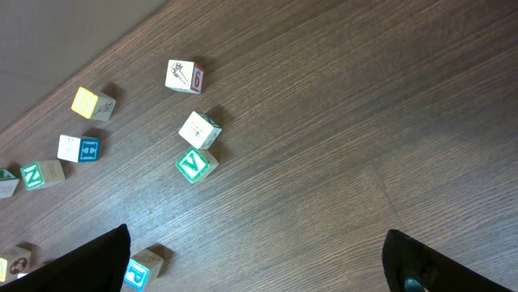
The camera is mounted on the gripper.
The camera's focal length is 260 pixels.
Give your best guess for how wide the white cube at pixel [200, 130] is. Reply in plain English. Roughly 0.037 m.
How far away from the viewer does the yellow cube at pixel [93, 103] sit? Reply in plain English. The yellow cube at pixel [93, 103] sits about 0.305 m away.
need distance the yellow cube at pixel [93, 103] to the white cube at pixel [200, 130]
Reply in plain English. I get 0.138 m.
